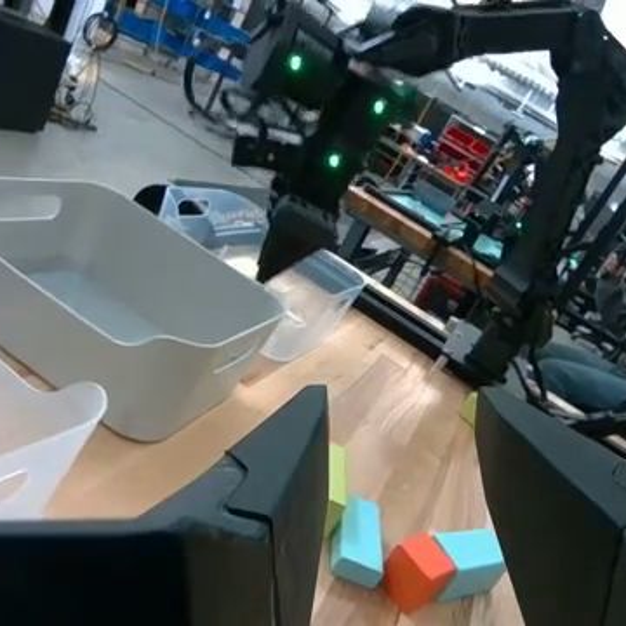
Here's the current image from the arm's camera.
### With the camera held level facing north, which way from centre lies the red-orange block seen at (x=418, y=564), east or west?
east

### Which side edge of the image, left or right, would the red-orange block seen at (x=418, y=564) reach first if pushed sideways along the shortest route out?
right

